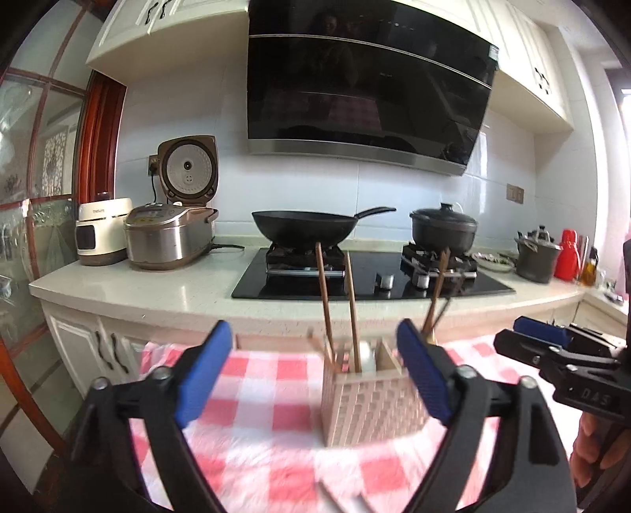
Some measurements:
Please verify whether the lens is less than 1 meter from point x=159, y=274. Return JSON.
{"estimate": true}
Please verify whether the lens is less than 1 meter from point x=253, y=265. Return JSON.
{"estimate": true}
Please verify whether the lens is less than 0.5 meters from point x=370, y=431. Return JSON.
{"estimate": true}
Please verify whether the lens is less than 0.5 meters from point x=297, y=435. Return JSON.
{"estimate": true}
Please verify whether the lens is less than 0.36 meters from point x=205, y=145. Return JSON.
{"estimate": false}
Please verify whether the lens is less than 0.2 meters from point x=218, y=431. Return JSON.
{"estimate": false}
